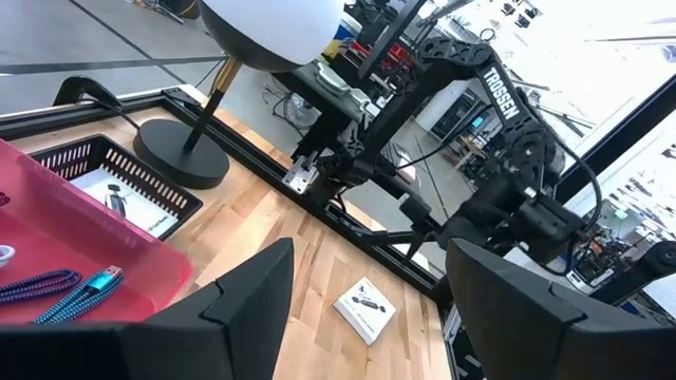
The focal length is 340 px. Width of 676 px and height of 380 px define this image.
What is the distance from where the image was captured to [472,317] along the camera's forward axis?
8.9cm

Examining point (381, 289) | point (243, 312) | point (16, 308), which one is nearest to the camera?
point (243, 312)

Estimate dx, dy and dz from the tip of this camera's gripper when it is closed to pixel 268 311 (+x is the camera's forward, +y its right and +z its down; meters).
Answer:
(-0.030, -0.027, 0.008)

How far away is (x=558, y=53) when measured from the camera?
480.8 centimetres

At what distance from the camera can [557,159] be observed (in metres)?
0.44

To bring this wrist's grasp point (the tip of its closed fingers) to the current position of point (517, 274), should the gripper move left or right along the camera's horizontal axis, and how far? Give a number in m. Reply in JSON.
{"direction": "right", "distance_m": 0.030}

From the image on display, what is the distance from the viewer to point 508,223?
1.534 ft

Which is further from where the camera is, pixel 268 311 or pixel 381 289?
pixel 381 289

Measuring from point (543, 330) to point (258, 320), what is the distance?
2.20 inches

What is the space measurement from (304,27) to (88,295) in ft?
1.66

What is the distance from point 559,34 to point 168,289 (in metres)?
5.93

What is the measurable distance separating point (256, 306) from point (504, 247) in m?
0.48

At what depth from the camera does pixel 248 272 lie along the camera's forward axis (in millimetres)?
79

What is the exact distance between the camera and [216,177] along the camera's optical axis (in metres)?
0.68

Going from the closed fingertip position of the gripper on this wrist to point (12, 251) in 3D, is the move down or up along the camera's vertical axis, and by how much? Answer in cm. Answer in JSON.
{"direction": "down", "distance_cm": 4.0}

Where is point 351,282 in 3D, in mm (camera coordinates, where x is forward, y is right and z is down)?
(746, 22, 193)

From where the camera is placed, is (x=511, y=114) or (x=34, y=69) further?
(x=34, y=69)

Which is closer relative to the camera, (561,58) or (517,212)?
(517,212)

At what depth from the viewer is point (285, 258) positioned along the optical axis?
0.301 ft

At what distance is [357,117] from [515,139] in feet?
2.72

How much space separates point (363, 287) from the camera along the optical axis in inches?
29.50

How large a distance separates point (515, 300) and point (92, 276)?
18.06 inches

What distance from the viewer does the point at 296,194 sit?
2.752 feet

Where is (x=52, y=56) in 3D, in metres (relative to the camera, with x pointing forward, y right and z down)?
(2.436, -2.078, -0.989)

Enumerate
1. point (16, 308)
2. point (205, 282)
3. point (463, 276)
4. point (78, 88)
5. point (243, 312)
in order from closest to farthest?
point (243, 312)
point (463, 276)
point (16, 308)
point (205, 282)
point (78, 88)

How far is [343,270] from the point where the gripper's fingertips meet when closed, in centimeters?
67.1

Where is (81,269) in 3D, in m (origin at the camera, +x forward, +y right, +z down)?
(0.395, -0.303, 0.089)
